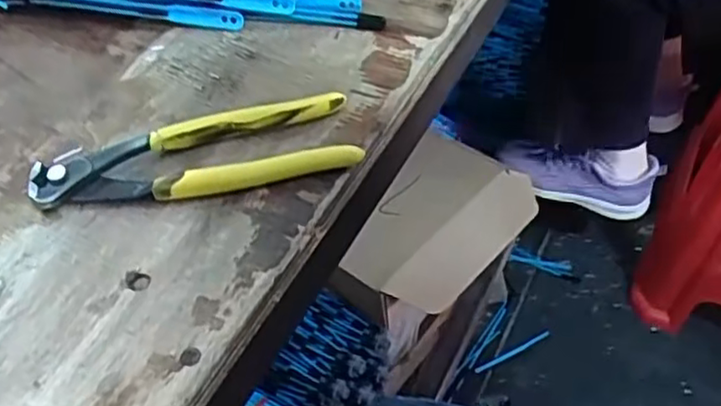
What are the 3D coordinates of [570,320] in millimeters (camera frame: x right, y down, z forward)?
(364, 204, 1168)

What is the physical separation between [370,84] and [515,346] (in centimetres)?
85.0

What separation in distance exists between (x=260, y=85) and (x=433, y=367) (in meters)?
0.767

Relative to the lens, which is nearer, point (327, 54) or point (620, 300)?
point (327, 54)

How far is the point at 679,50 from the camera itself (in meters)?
1.042

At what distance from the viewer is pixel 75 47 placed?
17.64 inches

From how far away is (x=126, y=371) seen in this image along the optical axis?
10.99 inches

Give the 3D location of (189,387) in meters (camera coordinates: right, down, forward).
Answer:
(-0.069, 0.075, 0.274)

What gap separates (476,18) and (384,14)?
0.201ft

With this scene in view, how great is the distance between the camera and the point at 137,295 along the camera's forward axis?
307 mm

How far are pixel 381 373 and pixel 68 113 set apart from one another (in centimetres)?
61.6

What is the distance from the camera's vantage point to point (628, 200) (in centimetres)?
105.7

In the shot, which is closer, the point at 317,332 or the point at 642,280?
the point at 317,332

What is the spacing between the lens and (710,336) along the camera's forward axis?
109.2 cm

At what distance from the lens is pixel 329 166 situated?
0.342 metres

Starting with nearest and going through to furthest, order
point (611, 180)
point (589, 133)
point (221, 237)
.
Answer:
point (221, 237) < point (611, 180) < point (589, 133)

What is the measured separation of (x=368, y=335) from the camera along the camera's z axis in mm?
877

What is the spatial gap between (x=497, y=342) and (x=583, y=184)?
0.305 metres

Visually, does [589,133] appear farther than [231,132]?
Yes

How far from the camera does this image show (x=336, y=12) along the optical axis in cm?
44.9

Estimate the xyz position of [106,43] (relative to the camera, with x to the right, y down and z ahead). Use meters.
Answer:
(-0.168, -0.106, 0.446)

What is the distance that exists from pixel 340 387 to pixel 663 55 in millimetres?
697

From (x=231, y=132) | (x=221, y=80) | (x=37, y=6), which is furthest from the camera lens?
(x=37, y=6)
